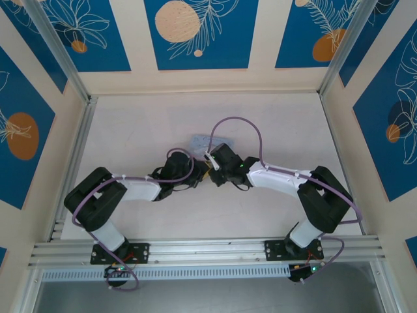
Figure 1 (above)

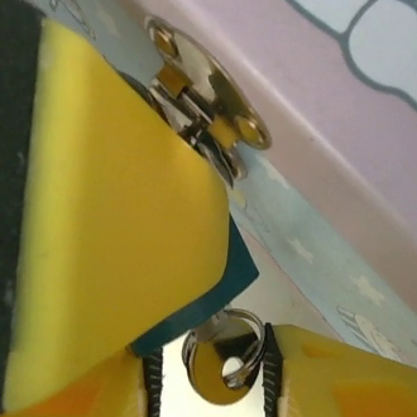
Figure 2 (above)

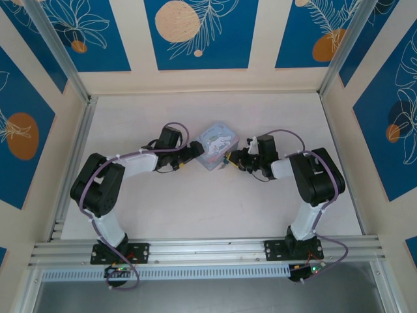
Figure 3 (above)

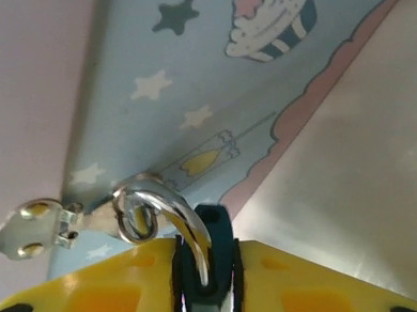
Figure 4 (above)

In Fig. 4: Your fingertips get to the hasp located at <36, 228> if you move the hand 3.3cm left, 1.7cm up and 0.8cm back.
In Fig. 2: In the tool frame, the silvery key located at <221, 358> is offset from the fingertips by 0.2cm right, 0.3cm down and 0.1cm forward.
